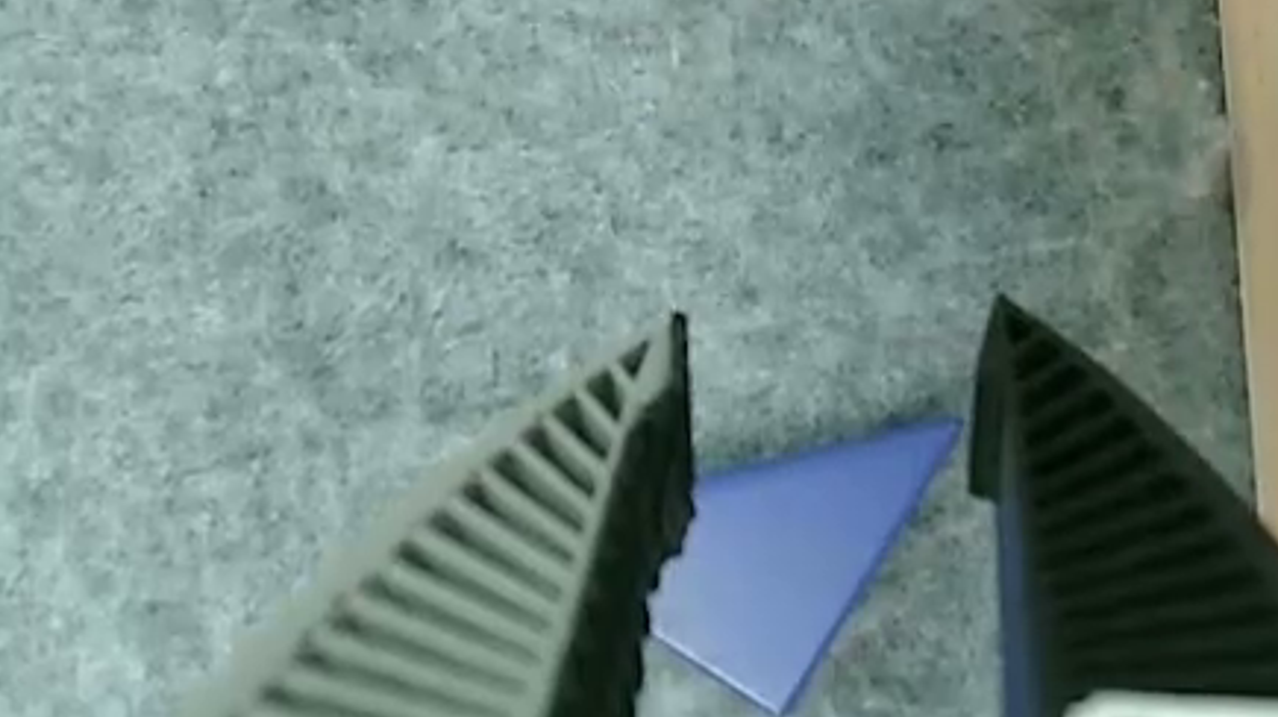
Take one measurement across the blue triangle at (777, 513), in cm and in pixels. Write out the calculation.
Actual size ≈ 2.5 cm
Edge pixels: (714, 473), (873, 573)
Apparent size = √((873 − 714)² + (573 − 473)²) = 188 px
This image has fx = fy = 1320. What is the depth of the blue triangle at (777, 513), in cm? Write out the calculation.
Distance from the camera = focal length × actual size / apparent size = 1320 × 2.5 / 188 = 17.6 cm
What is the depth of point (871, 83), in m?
0.18
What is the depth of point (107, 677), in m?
0.19
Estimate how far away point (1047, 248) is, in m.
0.18
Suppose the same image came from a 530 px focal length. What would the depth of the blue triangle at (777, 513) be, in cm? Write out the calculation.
Distance from the camera = focal length × actual size / apparent size = 530 × 2.5 / 188 = 7.0 cm
